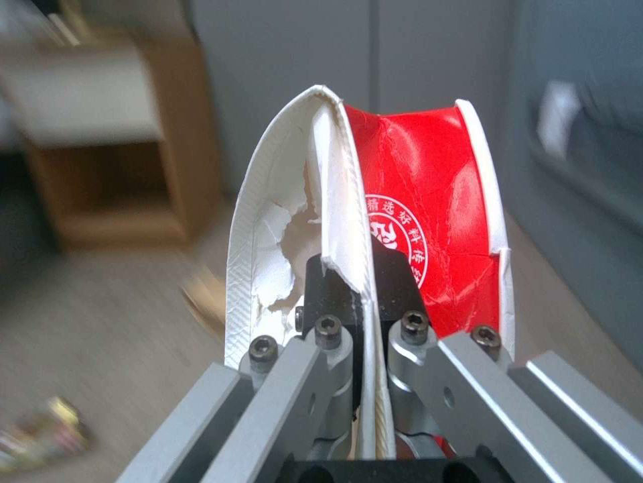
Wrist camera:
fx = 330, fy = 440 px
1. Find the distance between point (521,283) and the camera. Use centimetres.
The depth is 67.0 centimetres.
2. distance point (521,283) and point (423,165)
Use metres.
Close to 0.625 metres.
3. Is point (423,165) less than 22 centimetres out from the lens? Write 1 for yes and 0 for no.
1
